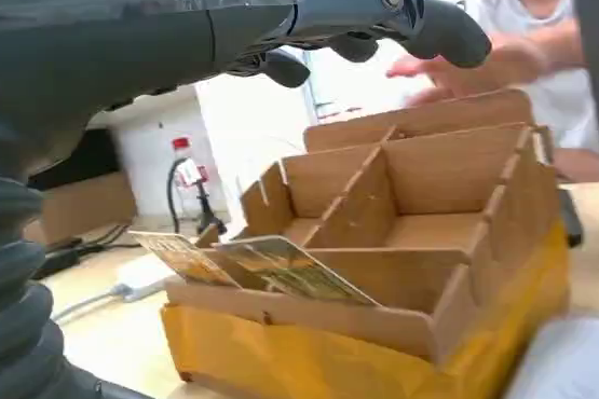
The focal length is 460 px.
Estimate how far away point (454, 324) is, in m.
0.18
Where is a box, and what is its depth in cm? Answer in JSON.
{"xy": [421, 208], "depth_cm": 31.1}
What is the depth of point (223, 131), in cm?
61.2
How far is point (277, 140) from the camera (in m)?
0.67
